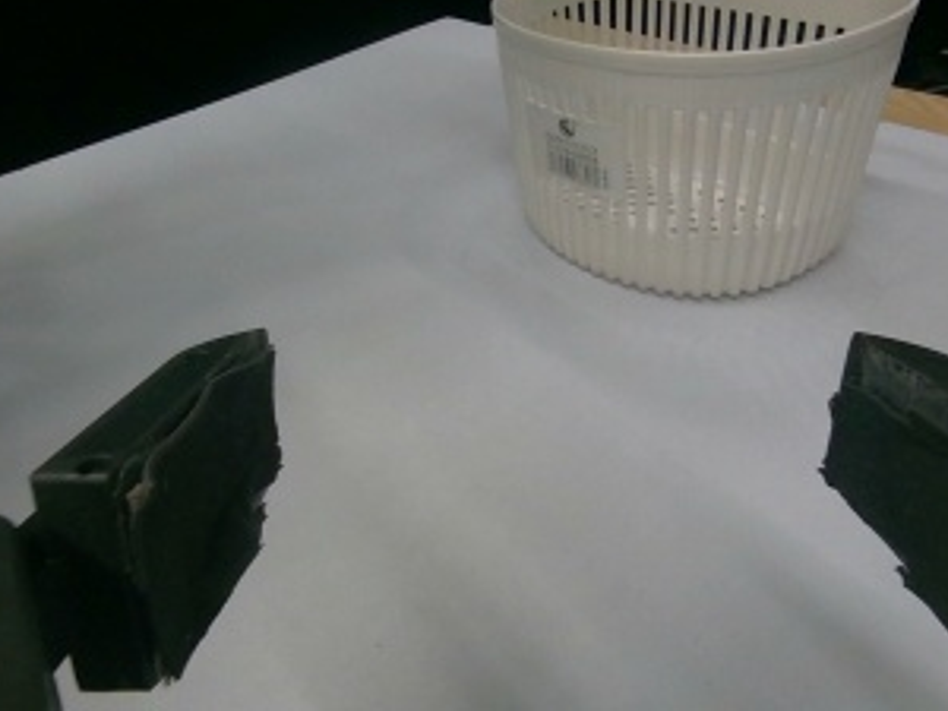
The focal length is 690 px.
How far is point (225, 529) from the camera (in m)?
0.075
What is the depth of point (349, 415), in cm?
25.3
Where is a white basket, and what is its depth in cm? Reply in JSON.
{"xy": [699, 71], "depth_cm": 21.5}
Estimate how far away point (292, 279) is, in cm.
32.8
